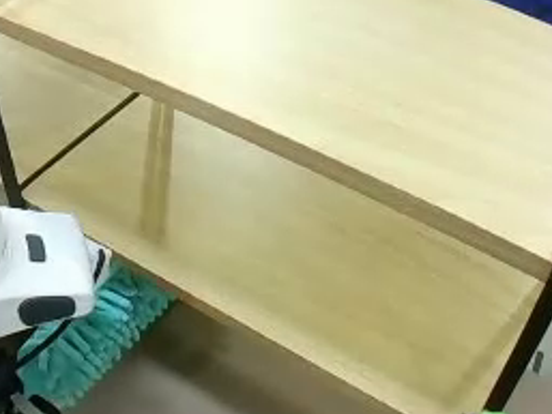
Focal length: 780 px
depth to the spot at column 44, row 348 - 0.570 metres
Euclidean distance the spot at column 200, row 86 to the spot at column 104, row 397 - 0.355 metres
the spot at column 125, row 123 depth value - 0.682 metres
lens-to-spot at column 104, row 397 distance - 0.663 metres
